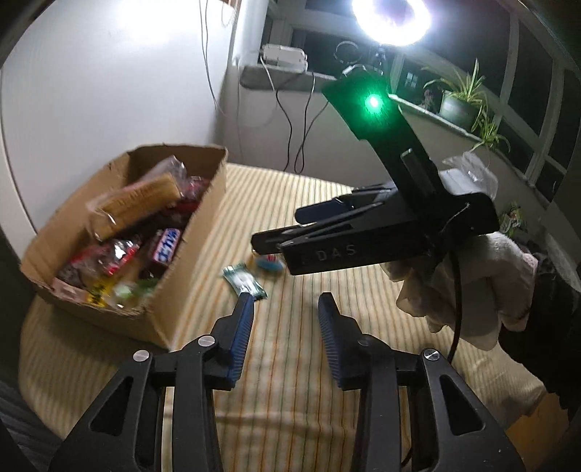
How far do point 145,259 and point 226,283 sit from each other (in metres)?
0.08

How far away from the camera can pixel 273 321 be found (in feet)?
0.58

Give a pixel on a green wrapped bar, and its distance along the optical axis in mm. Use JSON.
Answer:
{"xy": [245, 282], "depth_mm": 197}

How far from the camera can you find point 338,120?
0.57 m

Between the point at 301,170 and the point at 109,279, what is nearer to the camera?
the point at 109,279

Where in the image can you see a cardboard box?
(189, 254)

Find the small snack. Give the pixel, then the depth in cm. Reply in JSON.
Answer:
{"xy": [270, 263], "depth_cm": 21.2}

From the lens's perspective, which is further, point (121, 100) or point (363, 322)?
point (121, 100)

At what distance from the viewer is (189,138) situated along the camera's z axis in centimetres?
46.9

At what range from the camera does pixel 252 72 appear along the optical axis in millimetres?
506

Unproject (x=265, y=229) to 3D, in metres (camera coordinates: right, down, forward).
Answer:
(-0.024, -0.012, 0.267)

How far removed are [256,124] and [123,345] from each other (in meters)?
0.66

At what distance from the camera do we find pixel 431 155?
566mm

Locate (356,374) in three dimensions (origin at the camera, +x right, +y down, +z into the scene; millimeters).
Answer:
(24, 46, 63)

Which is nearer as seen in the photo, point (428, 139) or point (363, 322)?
point (363, 322)

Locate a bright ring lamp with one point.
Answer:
[392,18]

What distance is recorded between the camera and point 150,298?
0.348 feet

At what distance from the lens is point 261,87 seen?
537mm

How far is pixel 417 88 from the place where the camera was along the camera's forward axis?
948mm

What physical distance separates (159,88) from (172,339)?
408mm

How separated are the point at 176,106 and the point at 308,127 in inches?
15.12
